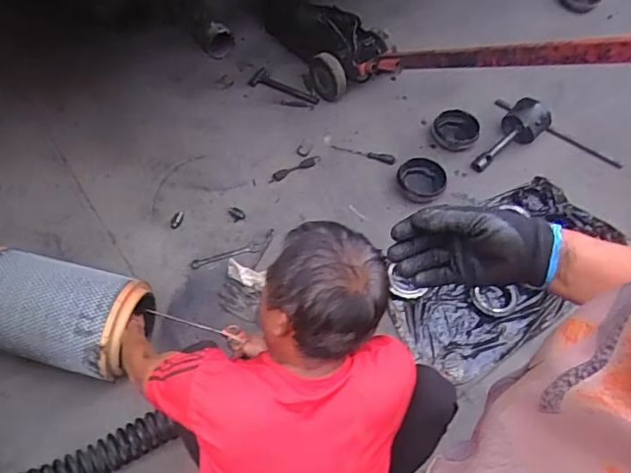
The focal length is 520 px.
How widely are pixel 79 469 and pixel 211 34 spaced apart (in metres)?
1.137

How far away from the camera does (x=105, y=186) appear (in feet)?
5.773

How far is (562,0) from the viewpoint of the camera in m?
2.378

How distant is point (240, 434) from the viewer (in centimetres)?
81.5

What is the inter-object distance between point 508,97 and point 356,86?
0.601 meters

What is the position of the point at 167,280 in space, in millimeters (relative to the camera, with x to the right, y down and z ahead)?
(-458, 136, 1576)

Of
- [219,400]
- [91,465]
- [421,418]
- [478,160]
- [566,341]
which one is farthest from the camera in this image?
[478,160]

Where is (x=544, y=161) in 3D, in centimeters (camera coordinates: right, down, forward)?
(79.0, -26.0, 186.3)

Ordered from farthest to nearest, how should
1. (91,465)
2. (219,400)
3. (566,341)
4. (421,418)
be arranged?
(91,465)
(421,418)
(219,400)
(566,341)

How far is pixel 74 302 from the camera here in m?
1.262

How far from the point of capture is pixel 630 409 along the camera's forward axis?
223 millimetres

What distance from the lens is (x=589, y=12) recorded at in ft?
7.446

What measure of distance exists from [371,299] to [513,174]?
1.258 metres

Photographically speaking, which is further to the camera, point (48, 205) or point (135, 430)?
point (48, 205)

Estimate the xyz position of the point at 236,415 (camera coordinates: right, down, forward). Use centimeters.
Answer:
(-12.7, 28.5, 81.5)

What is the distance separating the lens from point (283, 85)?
203.5 centimetres

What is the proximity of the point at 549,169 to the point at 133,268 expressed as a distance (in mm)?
1441

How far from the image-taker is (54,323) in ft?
4.047

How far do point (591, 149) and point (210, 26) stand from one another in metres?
1.411

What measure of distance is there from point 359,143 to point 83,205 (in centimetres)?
99.1

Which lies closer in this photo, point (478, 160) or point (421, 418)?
point (421, 418)

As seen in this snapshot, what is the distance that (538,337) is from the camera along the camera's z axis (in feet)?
5.127

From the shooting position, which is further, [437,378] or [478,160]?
[478,160]
